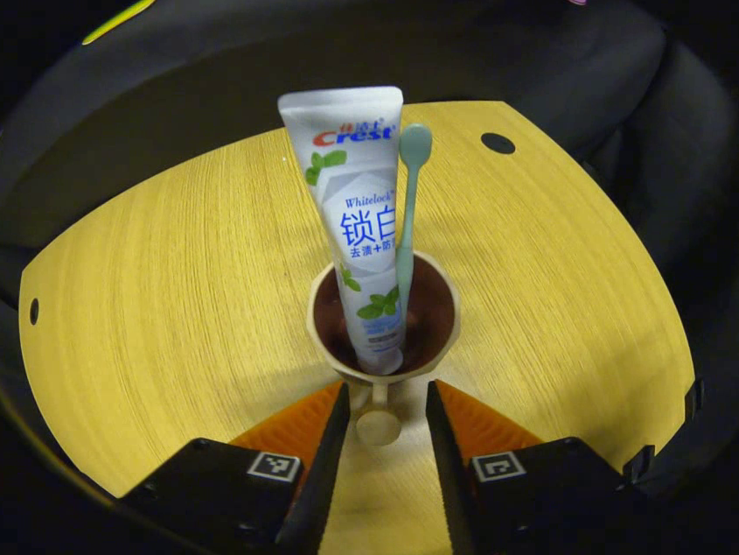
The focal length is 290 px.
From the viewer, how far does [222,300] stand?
0.960 feet

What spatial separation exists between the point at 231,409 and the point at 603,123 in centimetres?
99.2

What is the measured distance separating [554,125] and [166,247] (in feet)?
2.88

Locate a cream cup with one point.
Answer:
[325, 326]

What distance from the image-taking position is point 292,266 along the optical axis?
30.4cm

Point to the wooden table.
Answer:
(168, 287)

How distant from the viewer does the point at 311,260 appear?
12.05 inches

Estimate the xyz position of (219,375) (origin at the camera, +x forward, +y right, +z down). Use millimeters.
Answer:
(258, -166, 121)

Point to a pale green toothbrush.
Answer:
(409, 208)

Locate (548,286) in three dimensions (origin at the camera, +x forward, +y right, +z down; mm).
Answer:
(304, 228, 14)

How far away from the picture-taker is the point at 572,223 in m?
0.35

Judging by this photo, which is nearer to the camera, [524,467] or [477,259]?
[524,467]

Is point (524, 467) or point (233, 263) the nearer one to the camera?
point (524, 467)

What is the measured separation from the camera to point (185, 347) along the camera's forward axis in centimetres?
26.9

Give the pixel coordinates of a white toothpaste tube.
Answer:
(352, 208)

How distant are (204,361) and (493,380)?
319mm

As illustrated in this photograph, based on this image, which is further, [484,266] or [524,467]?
[484,266]

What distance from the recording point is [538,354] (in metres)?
0.27

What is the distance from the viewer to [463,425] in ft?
0.29

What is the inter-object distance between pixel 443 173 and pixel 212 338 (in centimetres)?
38.3

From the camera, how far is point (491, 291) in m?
0.29
